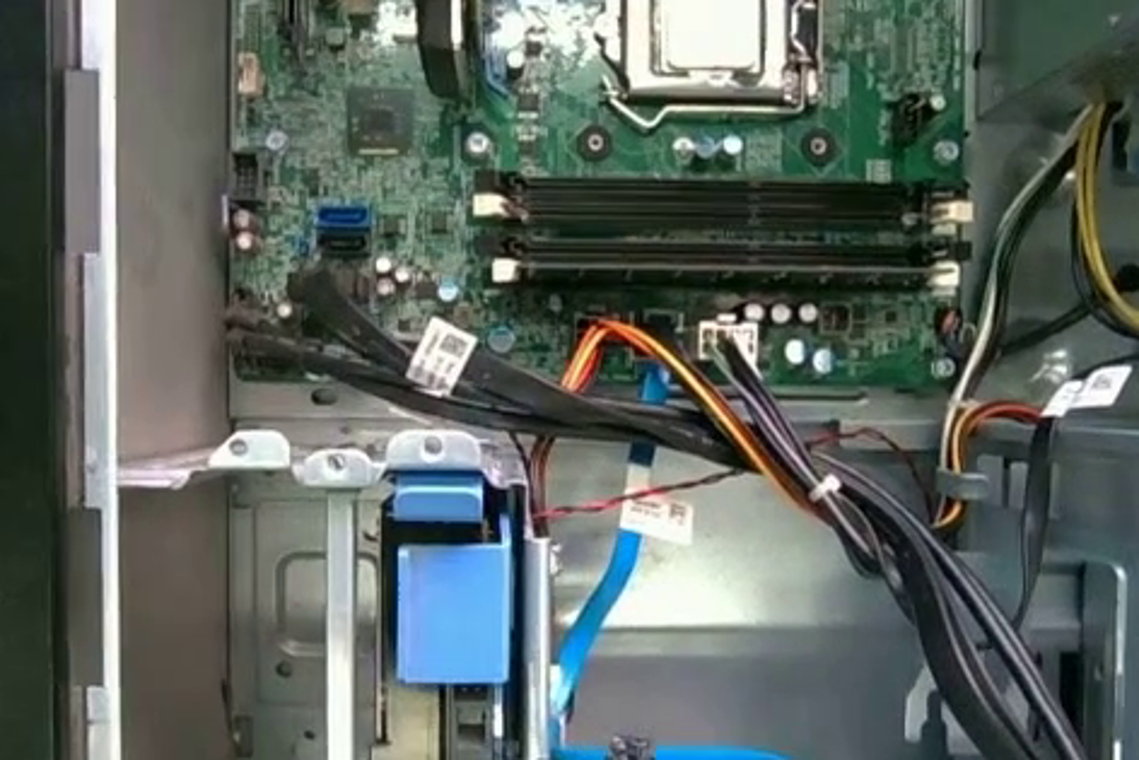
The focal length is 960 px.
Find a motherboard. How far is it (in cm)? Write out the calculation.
Position in the image: (565, 80)
Endpoints: (234, 102), (961, 115)
Size in pixels = sqrt((961 - 234)^2 + (115 - 102)^2) = 727 px
Real size ≈ 24.2 cm
Depth = focal length * real size / size in pixels = 960 * 24.2 / 727 = 32.0 cm
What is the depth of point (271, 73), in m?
0.31
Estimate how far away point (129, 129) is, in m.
0.24
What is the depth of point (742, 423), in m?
0.27
